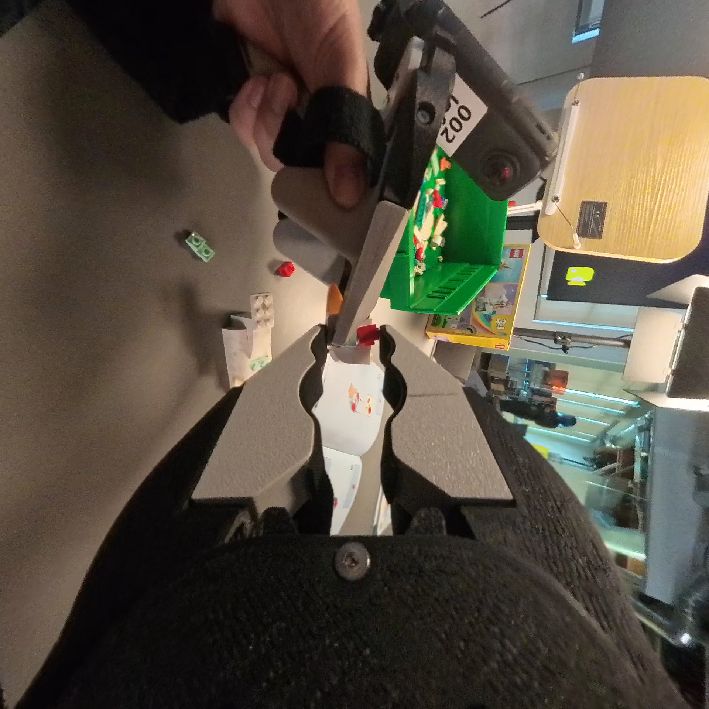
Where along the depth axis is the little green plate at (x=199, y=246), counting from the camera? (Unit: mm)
180 mm, roughly.
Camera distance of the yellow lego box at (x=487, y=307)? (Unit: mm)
Roughly 521 mm from the viewpoint.
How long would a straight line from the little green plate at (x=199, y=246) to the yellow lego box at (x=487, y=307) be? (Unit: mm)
It's about 473 mm.
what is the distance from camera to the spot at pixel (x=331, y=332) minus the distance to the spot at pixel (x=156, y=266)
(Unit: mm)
Around -24 mm, I think.
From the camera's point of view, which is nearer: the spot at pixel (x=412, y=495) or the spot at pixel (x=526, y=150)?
Going with the spot at pixel (x=412, y=495).
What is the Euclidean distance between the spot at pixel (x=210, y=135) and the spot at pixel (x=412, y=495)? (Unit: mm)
Somewhere around 220 mm.
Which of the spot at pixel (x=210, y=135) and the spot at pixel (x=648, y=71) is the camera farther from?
That would be the spot at pixel (x=648, y=71).
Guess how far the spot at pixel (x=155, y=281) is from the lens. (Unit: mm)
The camera is 166 mm from the spot at pixel (x=155, y=281).
